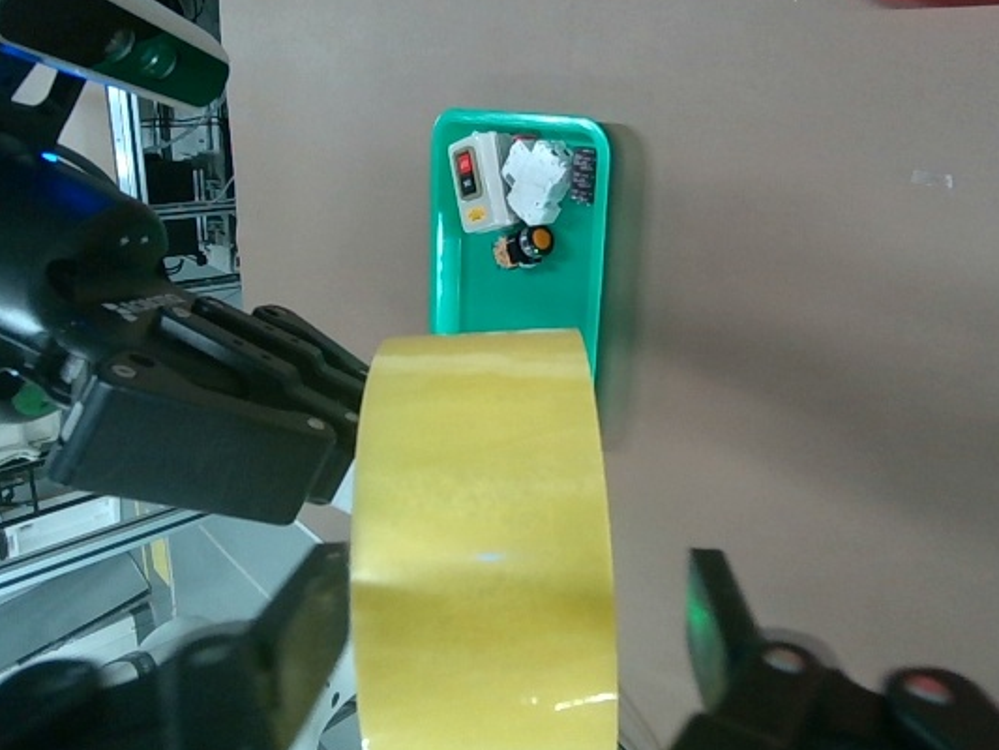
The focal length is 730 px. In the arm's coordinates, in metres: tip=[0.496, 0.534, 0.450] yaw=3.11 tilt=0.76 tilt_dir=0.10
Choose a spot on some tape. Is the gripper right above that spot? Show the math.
Tape: at (484, 610)
Spot straight below the gripper: (523, 576)
Gap right in the image ≈ 0.014 m, ignoring height (the point only appears left of the landing spot because of the viewpoint)
Gap up in the image ≈ 0.009 m, ignoring height (the point only appears below the landing spot because of the viewpoint)
Image right, in the arm's axes = (cos(yaw), sin(yaw)) = (cos(3.11), sin(3.11)) = (-1.000, 0.032)
Image up, in the arm's axes = (-sin(yaw), cos(yaw)) = (-0.032, -1.000)
Move = gap right * image right + gap up * image up = 0.014 * (-1.000, 0.032) + 0.009 * (-0.032, -1.000) = (-0.014, -0.009) m
Target = tip + move = (0.496, 0.534) + (-0.014, -0.009) = (0.482, 0.525) m
Distance to move = sqrt((-0.014)^2 + (-0.009)^2) = 0.017 m
Lined up (within 0.02 m)? 0.017 < 0.02, so yes
